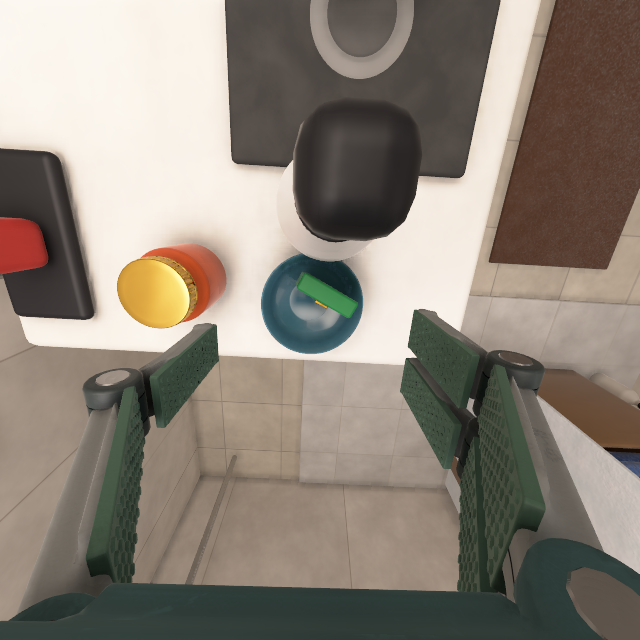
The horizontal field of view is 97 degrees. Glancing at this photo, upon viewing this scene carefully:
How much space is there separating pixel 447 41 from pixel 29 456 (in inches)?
38.51

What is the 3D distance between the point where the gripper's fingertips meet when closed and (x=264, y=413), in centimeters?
137.3

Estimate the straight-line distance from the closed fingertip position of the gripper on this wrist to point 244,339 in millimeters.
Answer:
210

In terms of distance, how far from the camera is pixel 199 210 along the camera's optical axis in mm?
310

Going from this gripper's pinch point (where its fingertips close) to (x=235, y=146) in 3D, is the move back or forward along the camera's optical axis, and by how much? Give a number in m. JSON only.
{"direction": "forward", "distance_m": 0.105}

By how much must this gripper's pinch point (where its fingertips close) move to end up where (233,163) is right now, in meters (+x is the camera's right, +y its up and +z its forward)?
(-0.086, 0.186, 0.120)

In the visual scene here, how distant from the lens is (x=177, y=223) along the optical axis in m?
0.315

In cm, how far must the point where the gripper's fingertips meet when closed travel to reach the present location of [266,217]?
20.2

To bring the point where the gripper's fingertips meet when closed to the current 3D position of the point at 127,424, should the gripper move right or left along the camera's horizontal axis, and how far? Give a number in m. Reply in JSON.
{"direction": "left", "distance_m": 0.057}

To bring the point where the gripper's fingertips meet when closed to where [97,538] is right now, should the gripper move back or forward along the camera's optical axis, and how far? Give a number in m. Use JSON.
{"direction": "back", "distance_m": 0.116}

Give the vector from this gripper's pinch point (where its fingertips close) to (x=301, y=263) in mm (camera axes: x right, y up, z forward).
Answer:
(-16, 85, 136)

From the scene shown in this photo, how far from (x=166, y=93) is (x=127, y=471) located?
13.45 inches

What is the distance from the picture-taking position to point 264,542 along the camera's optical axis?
1.277m

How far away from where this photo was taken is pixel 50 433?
65.0cm

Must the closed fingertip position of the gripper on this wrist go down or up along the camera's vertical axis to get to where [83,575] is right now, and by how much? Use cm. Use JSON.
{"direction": "down", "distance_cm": 2.8}

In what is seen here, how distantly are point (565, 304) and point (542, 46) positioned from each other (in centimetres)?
94.7

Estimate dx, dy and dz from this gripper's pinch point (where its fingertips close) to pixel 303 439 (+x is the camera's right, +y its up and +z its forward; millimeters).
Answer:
(-82, -603, 1302)

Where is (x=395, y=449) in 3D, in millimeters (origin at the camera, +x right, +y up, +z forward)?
(401, -687, 1497)

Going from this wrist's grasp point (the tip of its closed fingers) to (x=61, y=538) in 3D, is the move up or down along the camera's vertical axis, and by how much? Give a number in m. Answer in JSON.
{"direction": "down", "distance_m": 0.026}

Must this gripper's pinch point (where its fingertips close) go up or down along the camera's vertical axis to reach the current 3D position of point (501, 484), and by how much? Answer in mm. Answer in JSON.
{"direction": "down", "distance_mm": 17}
